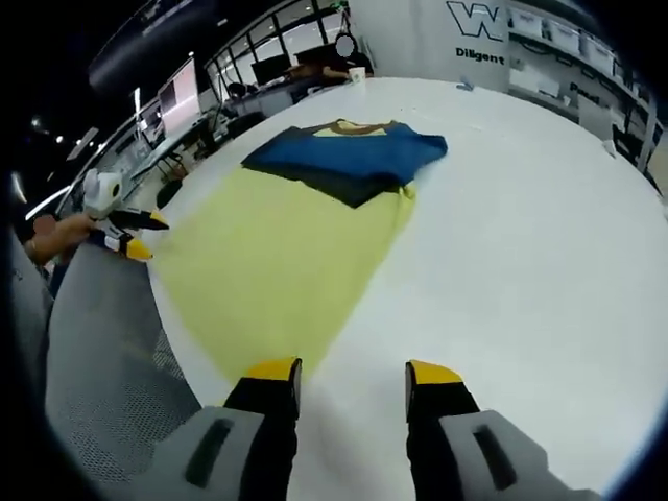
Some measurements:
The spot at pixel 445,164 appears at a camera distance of twenty-five centimetres.
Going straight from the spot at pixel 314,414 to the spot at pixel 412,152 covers thirty centimetres.
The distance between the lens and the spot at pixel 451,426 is five centimetres.
